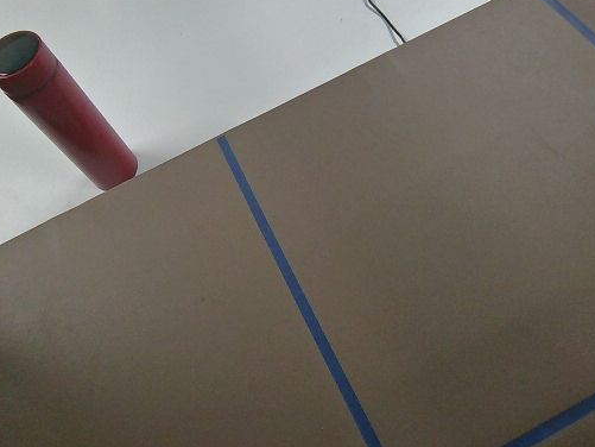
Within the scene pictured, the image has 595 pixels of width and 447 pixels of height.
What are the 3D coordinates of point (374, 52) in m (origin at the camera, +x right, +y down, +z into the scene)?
(0.107, -0.235, 0.754)

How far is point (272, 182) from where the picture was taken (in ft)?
1.866

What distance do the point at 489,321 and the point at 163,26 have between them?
0.667 metres

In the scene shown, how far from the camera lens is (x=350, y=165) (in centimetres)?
56.1

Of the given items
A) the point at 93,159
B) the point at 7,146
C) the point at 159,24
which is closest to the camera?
the point at 93,159

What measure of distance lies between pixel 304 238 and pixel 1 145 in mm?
531

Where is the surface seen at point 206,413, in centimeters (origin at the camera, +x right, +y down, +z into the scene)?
(-7.8, 16.1, 47.7)

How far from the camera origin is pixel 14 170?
0.780 metres

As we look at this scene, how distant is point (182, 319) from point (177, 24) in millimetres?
528

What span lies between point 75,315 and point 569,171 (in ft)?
1.611

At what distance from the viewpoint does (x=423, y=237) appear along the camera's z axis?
0.512m

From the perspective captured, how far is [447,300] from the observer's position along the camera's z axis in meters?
0.482

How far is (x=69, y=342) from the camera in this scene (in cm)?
53.0

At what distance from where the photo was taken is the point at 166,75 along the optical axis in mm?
810

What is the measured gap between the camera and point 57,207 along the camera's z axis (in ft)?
2.419

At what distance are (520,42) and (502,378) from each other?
0.360 meters

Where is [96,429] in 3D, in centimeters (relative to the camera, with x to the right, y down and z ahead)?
(-17.4, 17.9, 48.8)

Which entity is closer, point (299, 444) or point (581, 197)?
point (299, 444)

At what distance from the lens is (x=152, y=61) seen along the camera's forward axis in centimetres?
82.8

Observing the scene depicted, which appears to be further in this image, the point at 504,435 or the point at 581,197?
the point at 581,197

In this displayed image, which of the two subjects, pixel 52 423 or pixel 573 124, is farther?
pixel 573 124

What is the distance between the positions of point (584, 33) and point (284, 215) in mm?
377

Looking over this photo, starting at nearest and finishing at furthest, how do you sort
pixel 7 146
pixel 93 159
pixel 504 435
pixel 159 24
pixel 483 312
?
pixel 504 435, pixel 483 312, pixel 93 159, pixel 7 146, pixel 159 24
